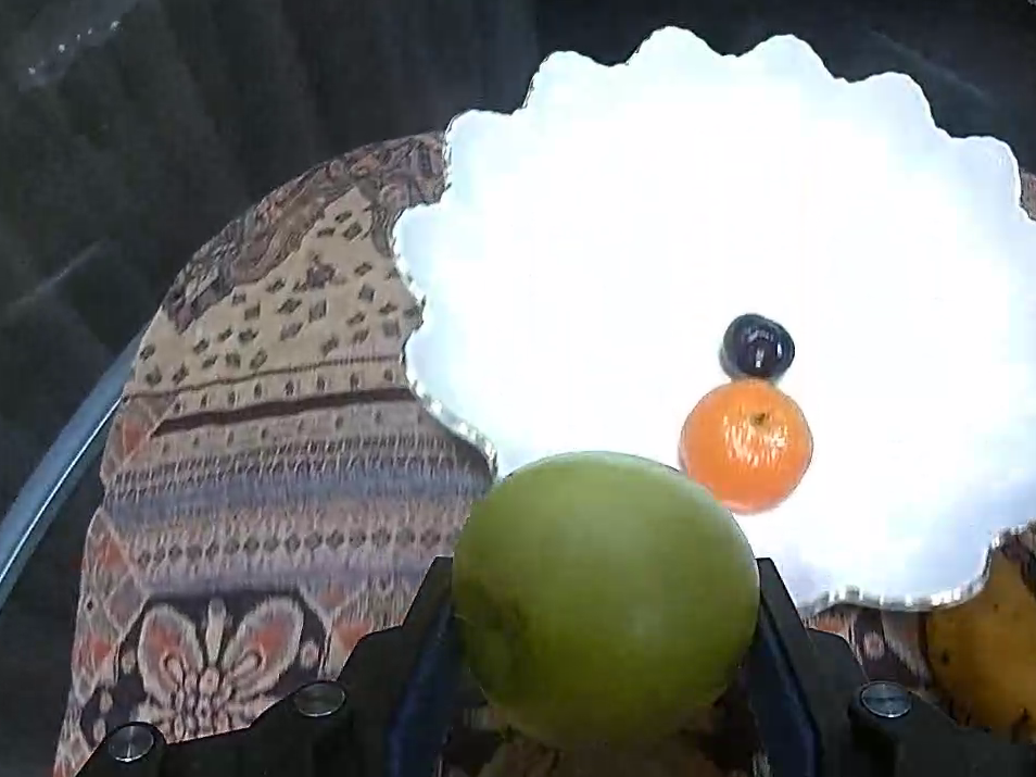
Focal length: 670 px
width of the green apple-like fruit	4 centimetres.
